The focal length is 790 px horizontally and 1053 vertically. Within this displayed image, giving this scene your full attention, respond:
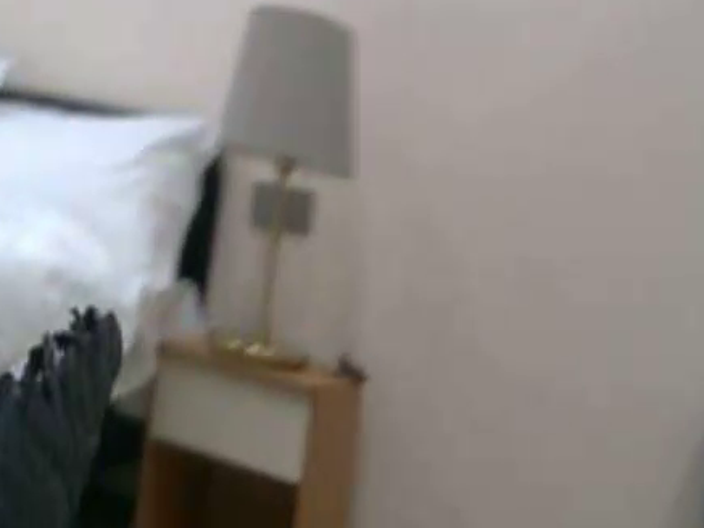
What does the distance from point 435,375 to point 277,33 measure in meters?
0.719

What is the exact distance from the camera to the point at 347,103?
1.770 meters

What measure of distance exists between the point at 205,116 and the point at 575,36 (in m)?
0.981

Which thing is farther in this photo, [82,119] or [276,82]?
[82,119]

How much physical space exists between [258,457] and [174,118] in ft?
2.646

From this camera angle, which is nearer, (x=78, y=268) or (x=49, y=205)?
(x=78, y=268)

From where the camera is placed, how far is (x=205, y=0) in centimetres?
218.1

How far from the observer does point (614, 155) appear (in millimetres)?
1819

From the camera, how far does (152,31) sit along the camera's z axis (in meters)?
2.231

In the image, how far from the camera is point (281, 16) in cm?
171.1

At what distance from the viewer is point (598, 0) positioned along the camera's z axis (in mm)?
1839

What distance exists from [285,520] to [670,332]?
961mm

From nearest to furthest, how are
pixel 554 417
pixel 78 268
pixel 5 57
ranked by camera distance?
pixel 78 268
pixel 554 417
pixel 5 57

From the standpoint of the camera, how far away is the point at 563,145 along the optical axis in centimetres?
186.0

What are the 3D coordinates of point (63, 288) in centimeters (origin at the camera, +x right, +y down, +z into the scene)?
(-53.4, 3.7, 147.3)

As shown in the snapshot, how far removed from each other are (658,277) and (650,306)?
2.07 inches

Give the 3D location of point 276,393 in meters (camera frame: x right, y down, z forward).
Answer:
(-0.157, 0.205, 1.632)

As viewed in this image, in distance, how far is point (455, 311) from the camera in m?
1.930

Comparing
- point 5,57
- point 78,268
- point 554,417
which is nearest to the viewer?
point 78,268

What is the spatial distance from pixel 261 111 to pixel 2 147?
2.658ft

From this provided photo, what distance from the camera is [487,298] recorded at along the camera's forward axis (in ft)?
6.251

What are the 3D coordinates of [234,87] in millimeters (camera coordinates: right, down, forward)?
(-257, -287, 1760)
